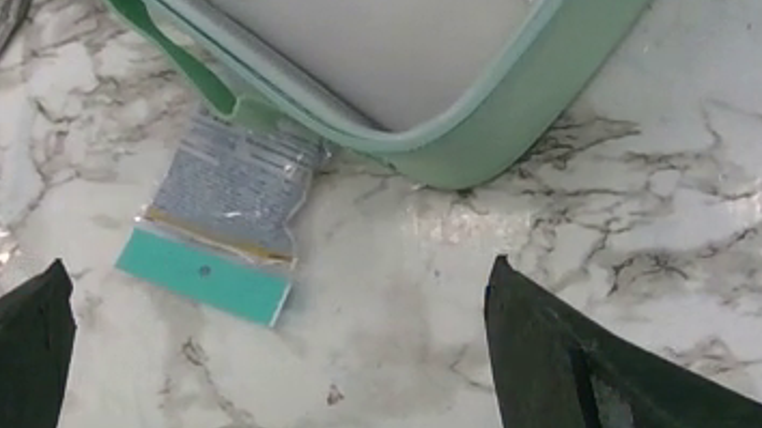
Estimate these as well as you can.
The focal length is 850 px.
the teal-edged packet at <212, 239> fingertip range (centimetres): 20.9
